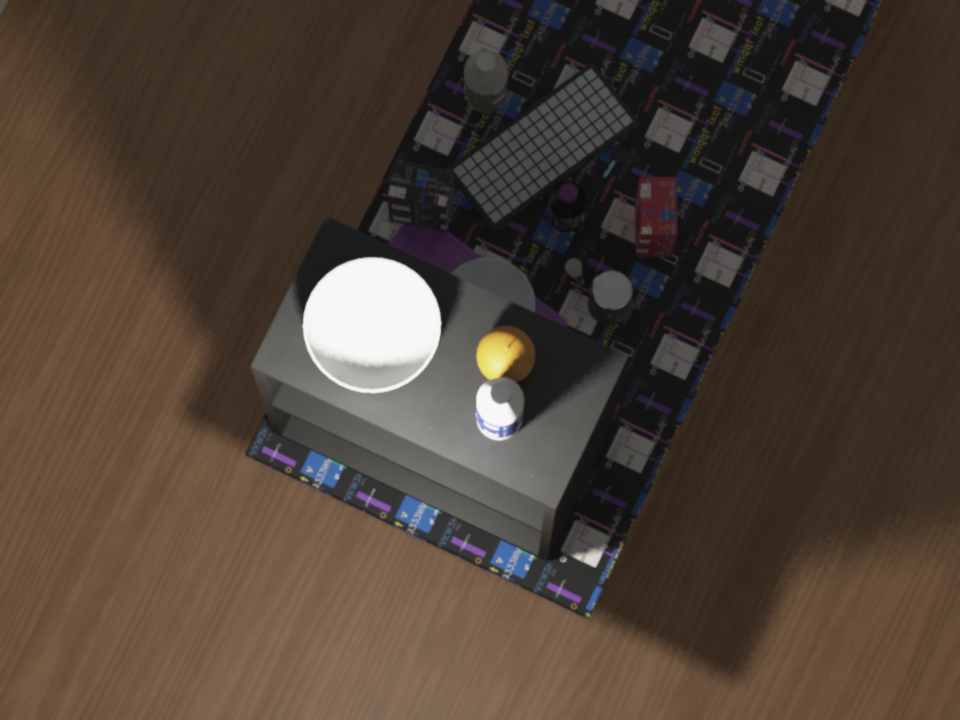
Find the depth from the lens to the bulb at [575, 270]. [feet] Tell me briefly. Roughly 18.2 feet from the viewpoint.
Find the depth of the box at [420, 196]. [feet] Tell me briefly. Roughly 17.8 feet from the viewpoint.
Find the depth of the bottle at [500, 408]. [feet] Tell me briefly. Roughly 15.7 feet from the viewpoint.
